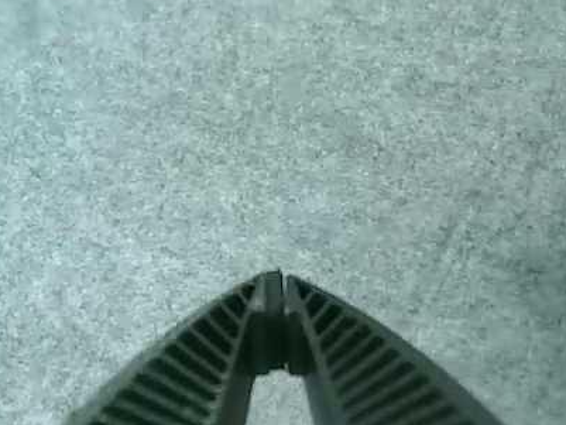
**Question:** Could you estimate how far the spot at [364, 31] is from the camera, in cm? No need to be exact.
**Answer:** 34 centimetres.

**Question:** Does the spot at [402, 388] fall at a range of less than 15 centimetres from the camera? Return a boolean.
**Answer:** True

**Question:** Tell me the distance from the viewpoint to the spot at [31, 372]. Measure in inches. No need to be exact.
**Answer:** 13 inches.

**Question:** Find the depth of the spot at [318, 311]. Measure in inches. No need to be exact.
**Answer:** 5 inches.

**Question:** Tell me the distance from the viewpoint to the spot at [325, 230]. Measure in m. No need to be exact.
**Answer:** 0.32 metres.

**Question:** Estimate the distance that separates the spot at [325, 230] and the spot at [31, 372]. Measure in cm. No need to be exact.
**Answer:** 16 centimetres.

